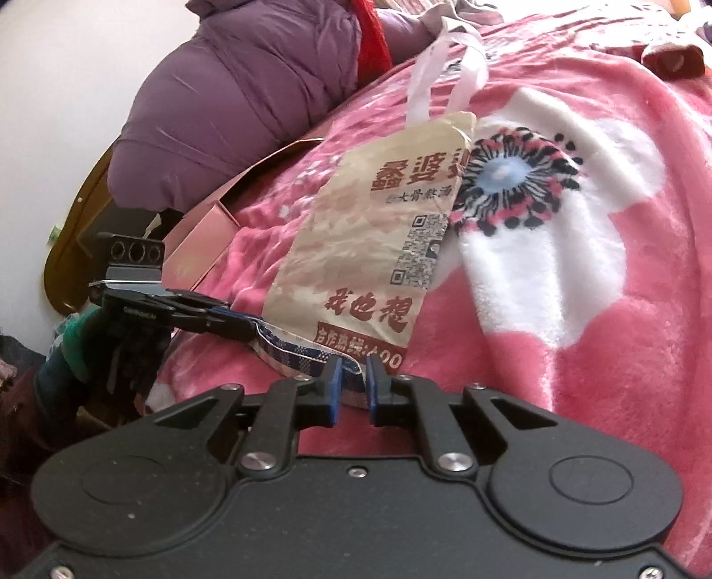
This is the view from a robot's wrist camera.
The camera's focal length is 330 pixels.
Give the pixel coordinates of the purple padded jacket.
[232, 89]

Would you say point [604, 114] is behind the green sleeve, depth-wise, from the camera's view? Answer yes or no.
no

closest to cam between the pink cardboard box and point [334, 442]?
point [334, 442]

